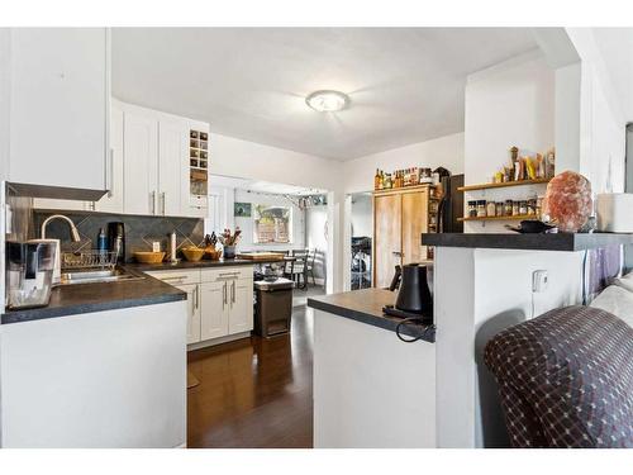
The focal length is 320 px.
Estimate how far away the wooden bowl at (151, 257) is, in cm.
330.9
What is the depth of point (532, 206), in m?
2.268
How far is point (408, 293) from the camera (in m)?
1.164
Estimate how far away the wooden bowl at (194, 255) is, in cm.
362.1
